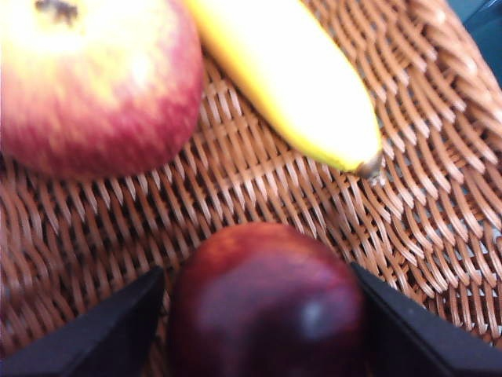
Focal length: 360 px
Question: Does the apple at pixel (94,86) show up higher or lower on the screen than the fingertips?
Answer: higher

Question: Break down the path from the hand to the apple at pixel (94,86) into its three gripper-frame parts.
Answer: left 4.1cm, up 6.4cm and back 1.3cm

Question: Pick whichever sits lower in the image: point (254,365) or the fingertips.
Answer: point (254,365)

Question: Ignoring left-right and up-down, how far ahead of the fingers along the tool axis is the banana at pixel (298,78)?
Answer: approx. 2.5cm

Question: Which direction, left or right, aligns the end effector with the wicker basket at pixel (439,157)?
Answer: right

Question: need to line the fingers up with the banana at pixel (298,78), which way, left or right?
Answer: right

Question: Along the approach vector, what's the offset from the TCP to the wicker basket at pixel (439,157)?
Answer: approx. 2.2cm

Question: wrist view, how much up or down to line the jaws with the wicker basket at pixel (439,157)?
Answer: up 3.6cm

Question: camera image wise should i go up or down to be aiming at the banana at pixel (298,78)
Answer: up

